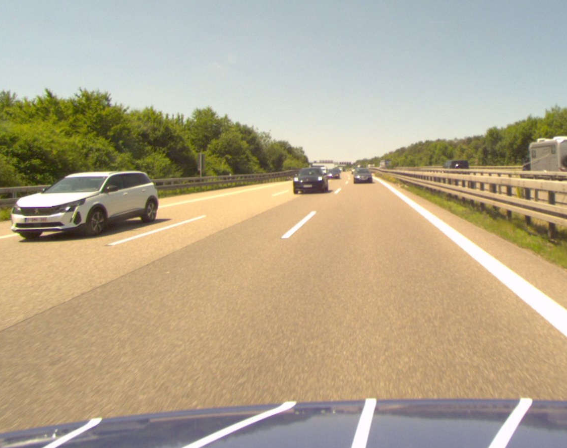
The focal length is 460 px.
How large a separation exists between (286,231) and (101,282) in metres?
5.26

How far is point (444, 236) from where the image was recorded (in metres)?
9.96

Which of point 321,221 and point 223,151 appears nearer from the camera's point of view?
point 321,221

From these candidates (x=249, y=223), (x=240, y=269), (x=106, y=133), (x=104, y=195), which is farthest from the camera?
(x=106, y=133)

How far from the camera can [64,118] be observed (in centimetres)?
3831

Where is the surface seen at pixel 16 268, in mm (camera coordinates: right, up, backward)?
(-4707, -735, -9686)

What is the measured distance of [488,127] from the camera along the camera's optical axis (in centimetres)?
7110

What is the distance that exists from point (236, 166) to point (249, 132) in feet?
41.8

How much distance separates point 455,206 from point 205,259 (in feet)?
34.2

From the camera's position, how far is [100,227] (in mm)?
12862

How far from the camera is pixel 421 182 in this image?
25.5m

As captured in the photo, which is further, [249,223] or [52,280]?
[249,223]

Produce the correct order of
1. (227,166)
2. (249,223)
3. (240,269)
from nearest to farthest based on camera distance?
(240,269) < (249,223) < (227,166)

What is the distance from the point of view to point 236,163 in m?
58.6

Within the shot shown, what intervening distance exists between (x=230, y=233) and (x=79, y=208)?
142 inches

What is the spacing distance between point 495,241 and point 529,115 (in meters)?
57.8

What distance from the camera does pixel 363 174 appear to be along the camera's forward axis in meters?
42.1

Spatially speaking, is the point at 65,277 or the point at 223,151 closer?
the point at 65,277

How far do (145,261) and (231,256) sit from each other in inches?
62.1

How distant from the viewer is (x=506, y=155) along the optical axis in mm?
68962

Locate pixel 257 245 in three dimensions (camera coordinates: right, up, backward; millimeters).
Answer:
(-460, -435, -10458)

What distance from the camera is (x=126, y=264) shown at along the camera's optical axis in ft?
30.5

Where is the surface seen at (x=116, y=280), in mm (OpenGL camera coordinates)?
(-2494, -841, -7999)
